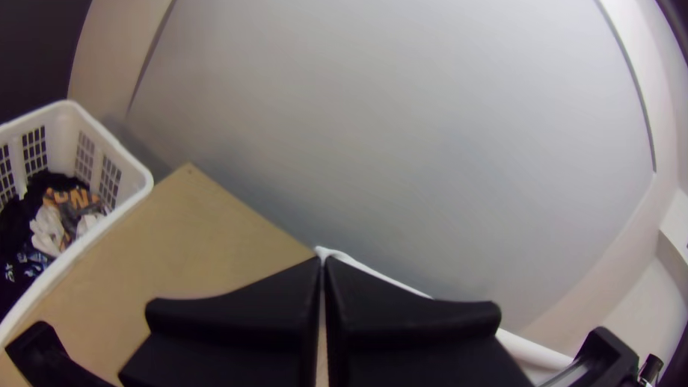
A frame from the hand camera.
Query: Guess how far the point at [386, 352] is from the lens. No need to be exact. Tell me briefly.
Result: 40 millimetres from the camera.
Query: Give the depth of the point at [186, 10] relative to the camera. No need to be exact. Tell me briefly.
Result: Around 486 millimetres.
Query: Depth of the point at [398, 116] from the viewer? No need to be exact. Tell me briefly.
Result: 586 millimetres.
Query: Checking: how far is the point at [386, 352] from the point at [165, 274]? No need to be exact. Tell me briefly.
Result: Roughly 410 millimetres in a straight line.
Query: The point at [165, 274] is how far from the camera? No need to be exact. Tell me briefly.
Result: Close to 318 millimetres.
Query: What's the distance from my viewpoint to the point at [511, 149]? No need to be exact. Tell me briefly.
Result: It's about 584 millimetres away.
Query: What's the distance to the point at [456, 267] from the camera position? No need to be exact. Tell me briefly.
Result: 755 millimetres from the camera.
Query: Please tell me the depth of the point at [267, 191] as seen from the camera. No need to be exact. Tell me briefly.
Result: Estimated at 698 millimetres.
